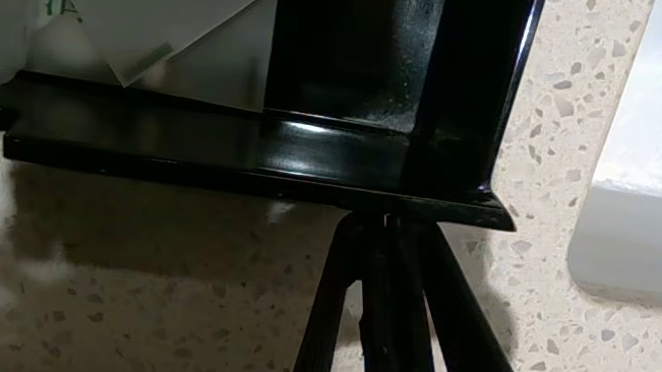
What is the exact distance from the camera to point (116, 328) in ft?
0.56

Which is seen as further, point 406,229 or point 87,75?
point 87,75

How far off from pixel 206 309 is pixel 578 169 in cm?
10.3

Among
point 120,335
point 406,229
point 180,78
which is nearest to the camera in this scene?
point 406,229

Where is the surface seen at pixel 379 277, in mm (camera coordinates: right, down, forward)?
(8, 16, 112)

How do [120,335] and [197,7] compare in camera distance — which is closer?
[197,7]

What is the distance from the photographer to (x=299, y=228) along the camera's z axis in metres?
0.17

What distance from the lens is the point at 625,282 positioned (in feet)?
0.65

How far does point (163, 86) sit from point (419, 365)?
8.6 cm

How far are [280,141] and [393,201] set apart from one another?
0.092ft

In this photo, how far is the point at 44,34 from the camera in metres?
0.14

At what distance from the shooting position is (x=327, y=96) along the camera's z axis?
15.1 cm

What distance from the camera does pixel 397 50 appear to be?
5.91 inches

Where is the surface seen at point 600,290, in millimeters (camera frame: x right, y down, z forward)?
(77, 30, 186)

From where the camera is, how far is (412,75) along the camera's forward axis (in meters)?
0.15

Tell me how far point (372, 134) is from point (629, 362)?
0.352ft

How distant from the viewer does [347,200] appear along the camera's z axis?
0.13 m

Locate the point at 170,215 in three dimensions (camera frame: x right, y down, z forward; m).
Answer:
(-0.040, 0.008, 0.163)

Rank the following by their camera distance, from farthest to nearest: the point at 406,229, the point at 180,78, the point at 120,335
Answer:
1. the point at 120,335
2. the point at 180,78
3. the point at 406,229

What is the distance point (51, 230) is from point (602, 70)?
5.53 inches

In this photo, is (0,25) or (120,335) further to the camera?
(120,335)

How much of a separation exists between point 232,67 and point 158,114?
0.02 m

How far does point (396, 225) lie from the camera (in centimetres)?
12.4
